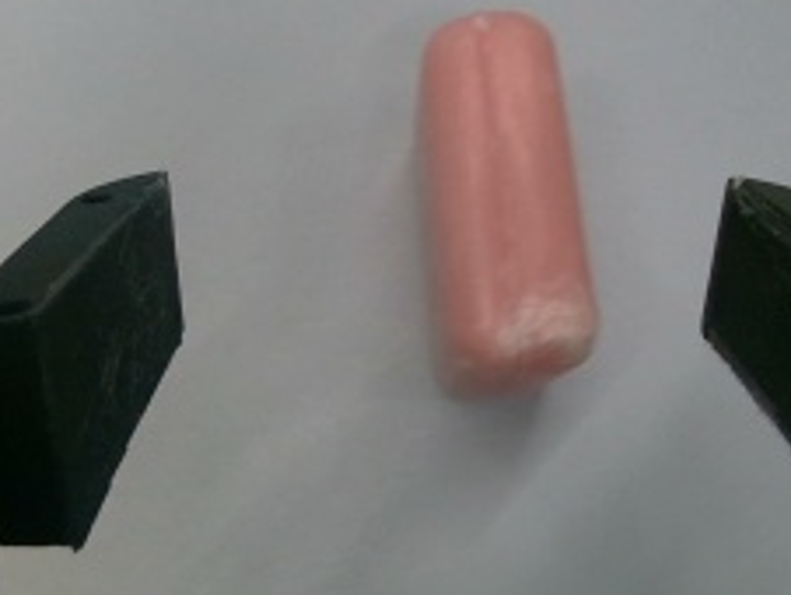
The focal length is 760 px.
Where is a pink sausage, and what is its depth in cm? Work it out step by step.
Location: (505, 236)
Endpoints: (486, 16), (523, 389)
Size in pixels = sqrt((523 - 486)**2 + (389 - 16)**2) = 375 px
Physical size ~ 7.7 cm
Depth = focal length * physical size / size in pixels = 760 * 7.7 / 375 = 15.6 cm
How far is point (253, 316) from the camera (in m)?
0.20
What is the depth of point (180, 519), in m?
0.18
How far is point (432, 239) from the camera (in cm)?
15.6
